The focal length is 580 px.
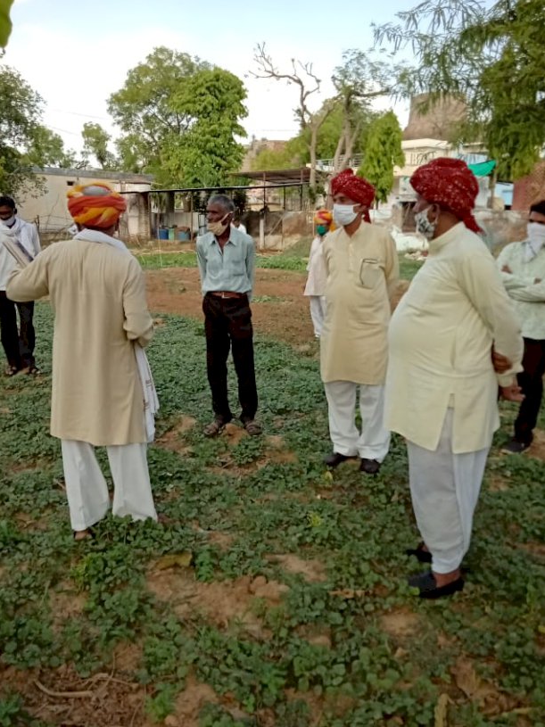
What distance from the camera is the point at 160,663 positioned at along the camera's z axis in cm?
242

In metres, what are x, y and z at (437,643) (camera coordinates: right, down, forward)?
(0.70, 1.18, 2.52)

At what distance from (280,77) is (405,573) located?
25.9m

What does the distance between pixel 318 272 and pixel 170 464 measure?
3.68 meters

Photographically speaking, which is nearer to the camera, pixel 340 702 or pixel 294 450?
pixel 340 702

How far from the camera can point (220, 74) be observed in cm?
2928

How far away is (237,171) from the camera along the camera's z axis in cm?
3108

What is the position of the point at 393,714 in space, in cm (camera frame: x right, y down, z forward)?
(44, 128, 218)

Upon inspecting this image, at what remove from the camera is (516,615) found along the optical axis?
2656mm

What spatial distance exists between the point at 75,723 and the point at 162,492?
1.69 m

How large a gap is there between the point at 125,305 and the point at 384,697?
2.09m

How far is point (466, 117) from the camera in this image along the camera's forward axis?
21.7 feet

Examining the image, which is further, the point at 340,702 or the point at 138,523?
the point at 138,523

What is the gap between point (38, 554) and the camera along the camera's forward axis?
10.3 feet

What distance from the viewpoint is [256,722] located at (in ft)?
7.08

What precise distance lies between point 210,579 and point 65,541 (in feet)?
2.81

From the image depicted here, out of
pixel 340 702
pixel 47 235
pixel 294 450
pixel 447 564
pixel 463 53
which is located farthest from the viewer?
pixel 47 235

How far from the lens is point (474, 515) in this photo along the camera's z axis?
3.54 metres

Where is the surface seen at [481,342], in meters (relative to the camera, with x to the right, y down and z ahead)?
(0.89, -0.09, 2.50)

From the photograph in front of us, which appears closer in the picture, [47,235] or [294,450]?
[294,450]

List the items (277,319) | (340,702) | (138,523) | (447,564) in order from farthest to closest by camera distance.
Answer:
(277,319)
(138,523)
(447,564)
(340,702)

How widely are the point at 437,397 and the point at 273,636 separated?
126 centimetres

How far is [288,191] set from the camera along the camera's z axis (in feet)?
96.7
